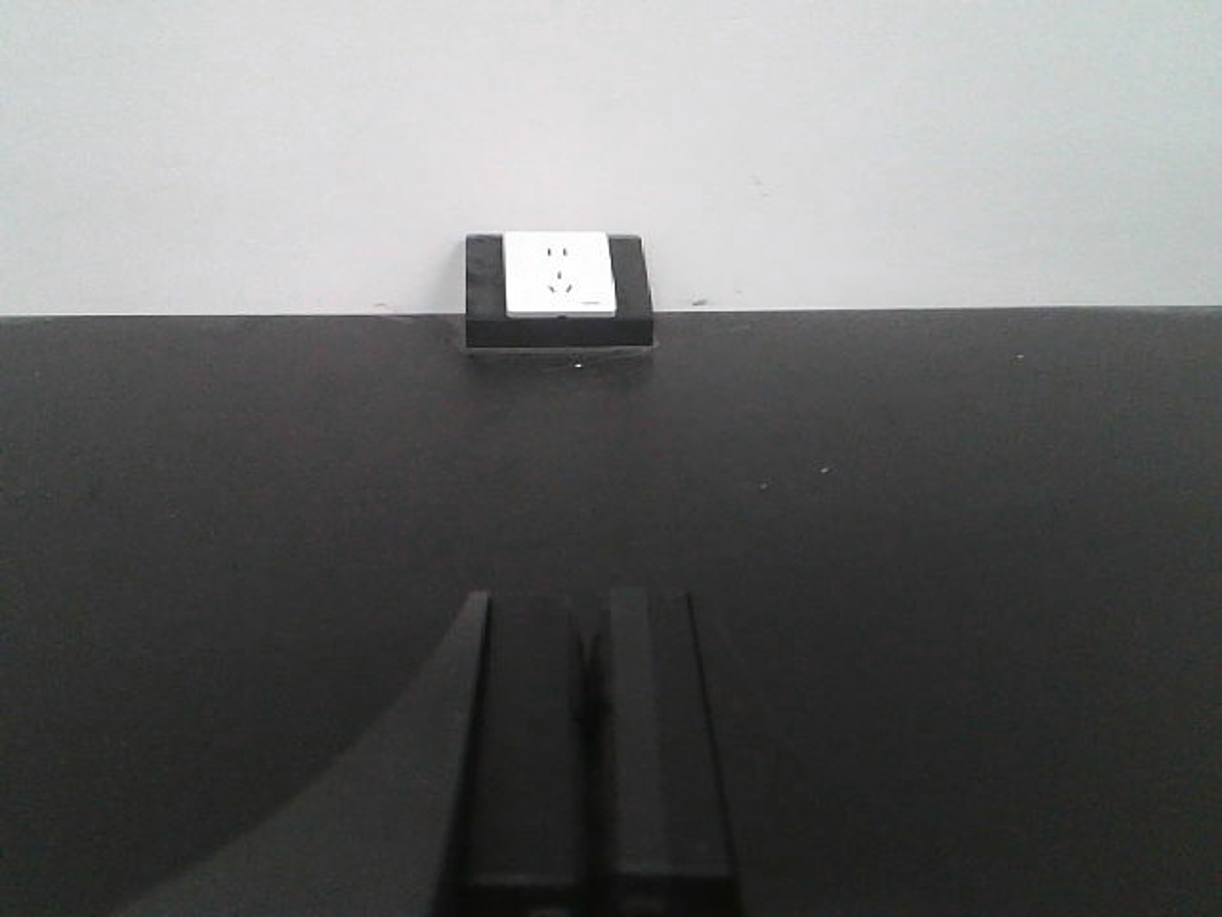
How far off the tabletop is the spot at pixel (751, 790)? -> 18.8 cm
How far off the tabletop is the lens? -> 25.3 cm
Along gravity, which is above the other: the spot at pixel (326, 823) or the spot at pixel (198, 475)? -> The spot at pixel (326, 823)
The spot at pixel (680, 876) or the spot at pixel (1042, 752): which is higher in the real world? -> The spot at pixel (680, 876)
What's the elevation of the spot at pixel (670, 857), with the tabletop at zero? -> 18.9 cm
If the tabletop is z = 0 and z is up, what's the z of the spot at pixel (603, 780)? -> 18.7 cm
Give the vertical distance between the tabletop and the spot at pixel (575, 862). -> 18.7 cm
